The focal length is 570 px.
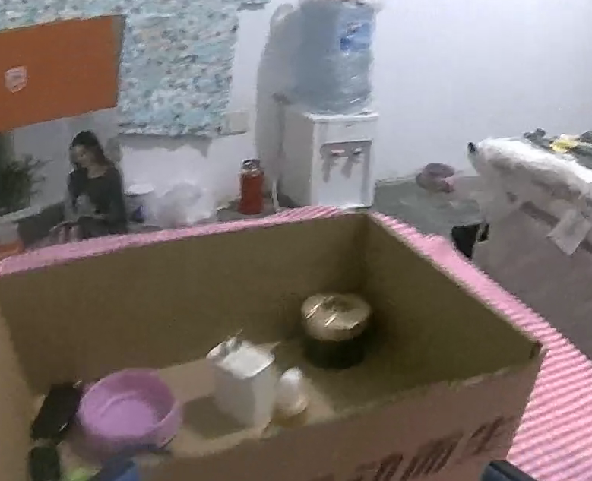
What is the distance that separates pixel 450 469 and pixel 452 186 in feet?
6.764

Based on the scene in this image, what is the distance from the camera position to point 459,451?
30.6 centimetres

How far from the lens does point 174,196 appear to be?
6.302 feet

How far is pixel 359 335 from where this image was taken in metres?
0.448

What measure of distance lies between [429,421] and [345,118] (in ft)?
5.556

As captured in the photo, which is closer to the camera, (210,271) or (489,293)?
(210,271)

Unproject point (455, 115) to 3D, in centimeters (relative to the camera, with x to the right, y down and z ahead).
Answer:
(67.1, -54.7, 231.9)

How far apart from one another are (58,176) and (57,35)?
12.47 inches

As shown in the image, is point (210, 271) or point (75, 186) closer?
point (210, 271)

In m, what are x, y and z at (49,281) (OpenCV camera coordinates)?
(-0.181, 0.025, 0.388)

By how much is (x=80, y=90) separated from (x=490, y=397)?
1104 mm

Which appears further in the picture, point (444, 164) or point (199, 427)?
point (444, 164)

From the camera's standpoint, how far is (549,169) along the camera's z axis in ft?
2.569

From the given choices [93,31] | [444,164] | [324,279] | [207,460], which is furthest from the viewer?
[444,164]

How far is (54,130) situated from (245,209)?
36.97 inches

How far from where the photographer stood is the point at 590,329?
74.9cm

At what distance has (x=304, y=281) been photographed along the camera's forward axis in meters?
0.478

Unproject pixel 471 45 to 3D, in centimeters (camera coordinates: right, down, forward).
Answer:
(72.1, -84.2, 220.6)

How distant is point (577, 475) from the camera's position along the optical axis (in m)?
0.343

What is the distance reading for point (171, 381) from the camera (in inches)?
17.28

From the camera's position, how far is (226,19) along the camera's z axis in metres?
1.849

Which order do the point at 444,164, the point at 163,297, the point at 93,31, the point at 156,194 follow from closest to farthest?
the point at 163,297 → the point at 93,31 → the point at 156,194 → the point at 444,164

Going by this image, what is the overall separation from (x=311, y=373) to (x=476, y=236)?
63.7cm
